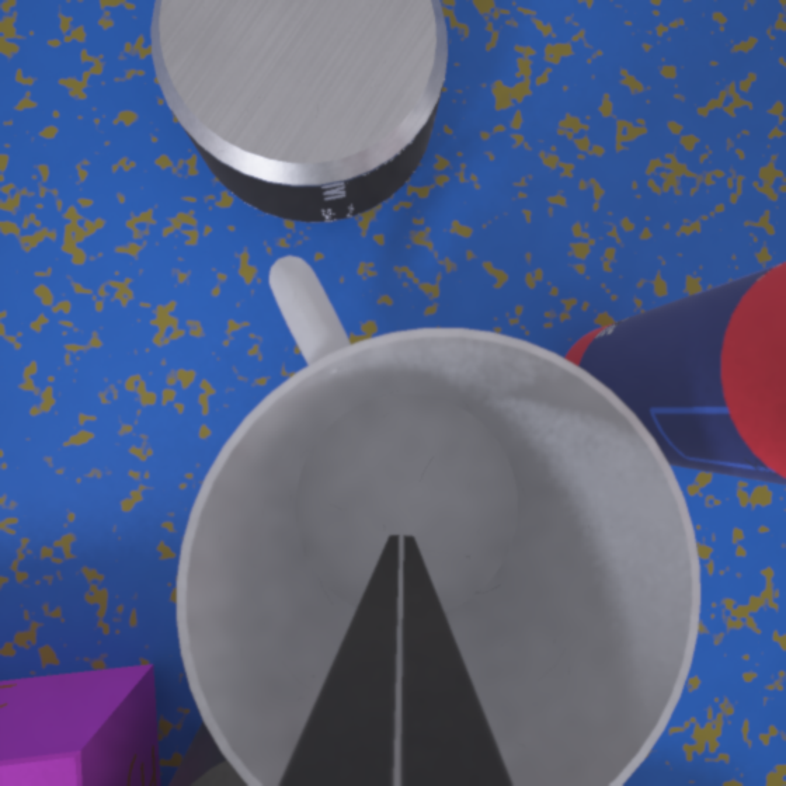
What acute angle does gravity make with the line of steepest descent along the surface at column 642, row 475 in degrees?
approx. 1°
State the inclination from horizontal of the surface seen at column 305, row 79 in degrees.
approx. 0°
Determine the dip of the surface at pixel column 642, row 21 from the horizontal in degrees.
approx. 0°
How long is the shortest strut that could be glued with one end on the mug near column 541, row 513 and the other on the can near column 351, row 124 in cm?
approx. 2.9 centimeters
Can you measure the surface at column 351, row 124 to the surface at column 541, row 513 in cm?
approx. 12.7 centimeters
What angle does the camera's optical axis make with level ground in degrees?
approx. 86°
